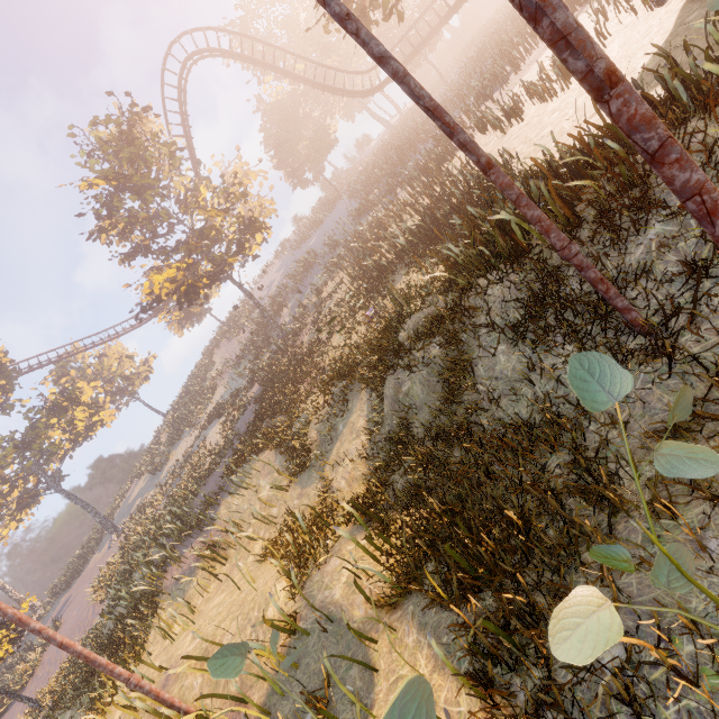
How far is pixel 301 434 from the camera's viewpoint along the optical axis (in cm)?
1250

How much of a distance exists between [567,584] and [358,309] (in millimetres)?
14590

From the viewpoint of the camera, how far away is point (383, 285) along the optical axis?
16.6 metres

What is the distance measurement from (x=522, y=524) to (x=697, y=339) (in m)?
2.94

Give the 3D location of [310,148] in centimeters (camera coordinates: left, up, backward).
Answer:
(639, 2754, -4700)

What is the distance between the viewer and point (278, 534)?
35.4 ft

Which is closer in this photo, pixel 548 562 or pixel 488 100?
pixel 548 562

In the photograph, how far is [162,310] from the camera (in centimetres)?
4322

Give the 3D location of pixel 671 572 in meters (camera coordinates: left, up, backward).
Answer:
(-1.27, -0.87, -1.46)

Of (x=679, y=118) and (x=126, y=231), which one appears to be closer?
(x=679, y=118)

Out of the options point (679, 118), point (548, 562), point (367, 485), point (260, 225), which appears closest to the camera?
point (548, 562)

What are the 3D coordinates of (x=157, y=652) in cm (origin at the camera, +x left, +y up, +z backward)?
(627, -910, -1118)

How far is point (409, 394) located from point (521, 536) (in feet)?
13.7

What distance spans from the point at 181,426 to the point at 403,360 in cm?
3839

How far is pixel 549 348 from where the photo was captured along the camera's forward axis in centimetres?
552

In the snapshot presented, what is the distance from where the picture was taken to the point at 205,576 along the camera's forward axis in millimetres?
12891

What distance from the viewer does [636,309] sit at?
4.80m

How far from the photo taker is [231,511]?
1353 centimetres

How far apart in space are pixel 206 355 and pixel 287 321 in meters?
25.0

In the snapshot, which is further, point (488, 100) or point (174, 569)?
point (488, 100)

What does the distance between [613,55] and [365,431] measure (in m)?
14.5

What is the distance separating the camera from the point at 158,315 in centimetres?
4353

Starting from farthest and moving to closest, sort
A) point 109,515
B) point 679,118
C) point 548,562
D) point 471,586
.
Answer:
point 109,515, point 679,118, point 471,586, point 548,562
